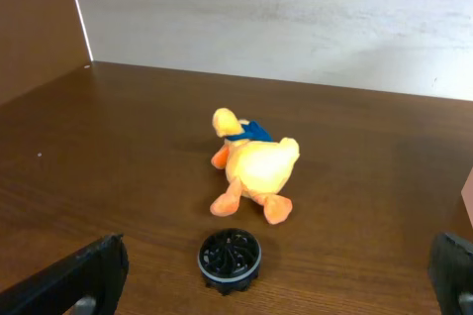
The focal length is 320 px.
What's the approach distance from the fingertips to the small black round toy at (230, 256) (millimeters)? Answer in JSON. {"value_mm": 120}
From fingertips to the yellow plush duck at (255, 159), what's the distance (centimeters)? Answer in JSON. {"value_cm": 22.9}
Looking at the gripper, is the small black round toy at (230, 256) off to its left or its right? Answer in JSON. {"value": "left"}
